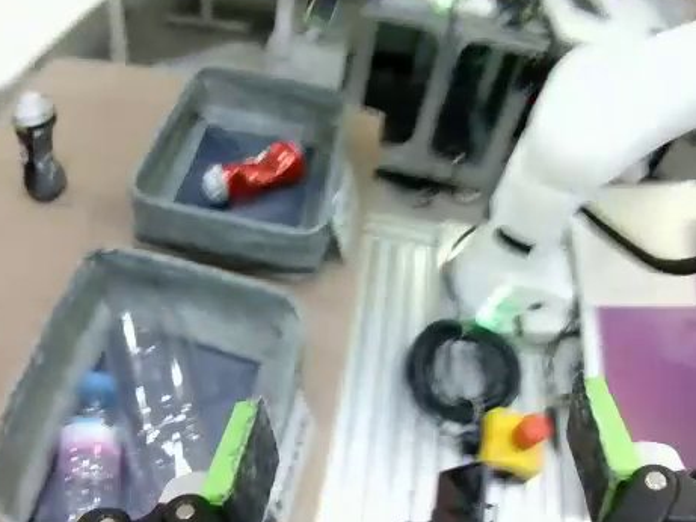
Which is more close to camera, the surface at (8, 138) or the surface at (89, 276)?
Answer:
the surface at (89, 276)
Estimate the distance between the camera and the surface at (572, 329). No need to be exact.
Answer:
0.80 m
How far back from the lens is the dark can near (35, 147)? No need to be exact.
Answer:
0.57 m
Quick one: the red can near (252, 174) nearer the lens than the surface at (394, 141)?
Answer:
yes
